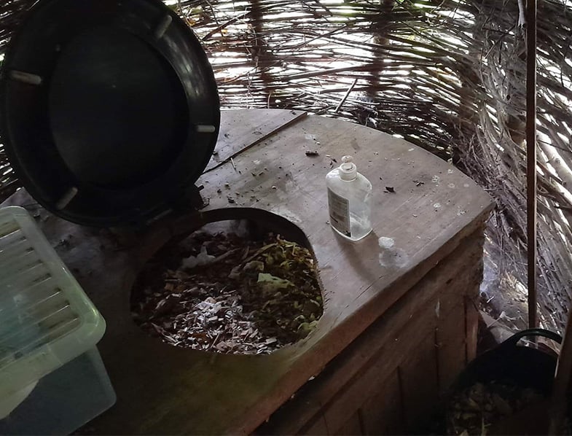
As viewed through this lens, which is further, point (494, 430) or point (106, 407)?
point (494, 430)

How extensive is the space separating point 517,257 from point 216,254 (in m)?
0.82

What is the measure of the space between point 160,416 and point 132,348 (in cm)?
13

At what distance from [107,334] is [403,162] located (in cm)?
64

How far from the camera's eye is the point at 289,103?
172 cm

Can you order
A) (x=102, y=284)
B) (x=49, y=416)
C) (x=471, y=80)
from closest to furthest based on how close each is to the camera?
(x=49, y=416) < (x=102, y=284) < (x=471, y=80)

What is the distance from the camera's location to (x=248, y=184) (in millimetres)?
1078

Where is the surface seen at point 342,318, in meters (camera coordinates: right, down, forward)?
(0.08, 0.15, 0.80)

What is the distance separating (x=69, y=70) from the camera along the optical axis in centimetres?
82

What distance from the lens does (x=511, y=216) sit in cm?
138

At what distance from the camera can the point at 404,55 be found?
4.72ft

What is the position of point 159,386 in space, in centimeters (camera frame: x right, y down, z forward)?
(-18, 23, 74)

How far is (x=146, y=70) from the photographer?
890mm

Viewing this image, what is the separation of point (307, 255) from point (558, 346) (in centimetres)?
70

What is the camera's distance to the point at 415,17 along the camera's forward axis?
1.32 m

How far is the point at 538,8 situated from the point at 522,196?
1.48 ft

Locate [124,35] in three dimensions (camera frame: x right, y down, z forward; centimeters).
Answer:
(-26, -29, 85)

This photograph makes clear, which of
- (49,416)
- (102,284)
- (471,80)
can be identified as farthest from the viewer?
(471,80)

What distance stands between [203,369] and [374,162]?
0.54 metres

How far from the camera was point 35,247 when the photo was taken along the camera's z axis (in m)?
0.75

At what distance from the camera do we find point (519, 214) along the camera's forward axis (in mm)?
1326

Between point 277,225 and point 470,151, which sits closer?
point 277,225

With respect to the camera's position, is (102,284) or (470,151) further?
(470,151)
